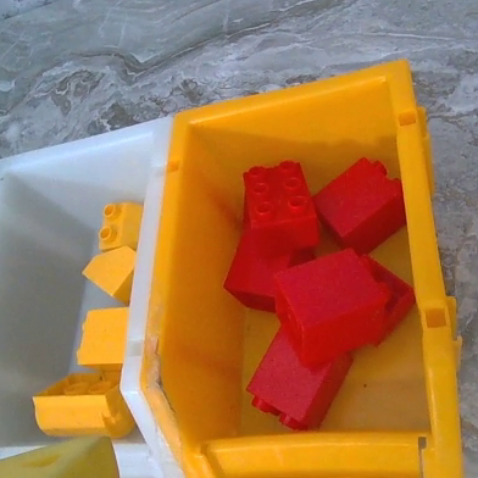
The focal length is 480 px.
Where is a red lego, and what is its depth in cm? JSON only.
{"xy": [361, 207], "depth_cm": 24.2}
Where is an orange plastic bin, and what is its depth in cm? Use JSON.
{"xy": [388, 433], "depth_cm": 18.9}
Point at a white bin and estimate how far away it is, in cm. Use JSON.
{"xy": [22, 303], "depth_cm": 27.2}
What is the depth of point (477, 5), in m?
0.311
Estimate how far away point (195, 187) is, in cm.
23.5
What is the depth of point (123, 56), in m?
0.411
